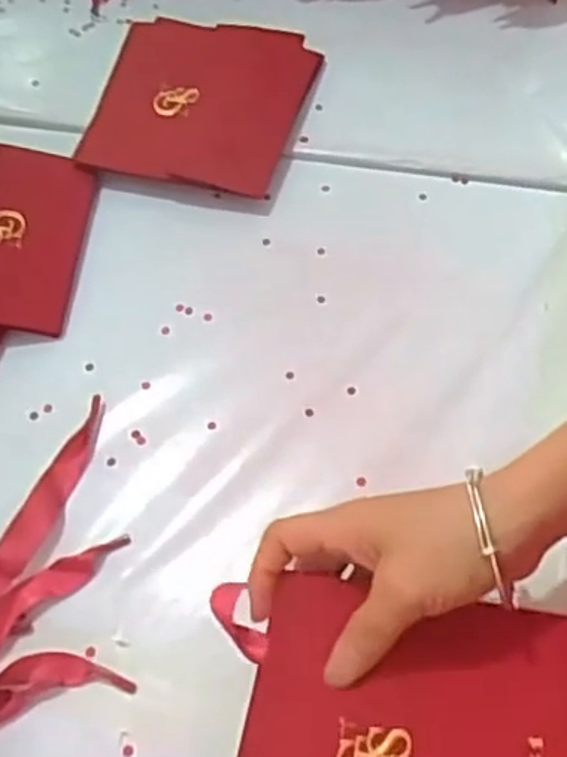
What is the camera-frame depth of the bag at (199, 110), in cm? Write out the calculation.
Opposite edges: (105, 86), (299, 121)
Real size parallel to the image plane: about 14.1 cm
Apparent size = sqrt((299 - 105)^2 + (121 - 86)^2) = 197 px
Focal length: about 860 px
Distance from the camera = focal length * real size / apparent size = 860 * 14.1 / 197 = 61.6 cm
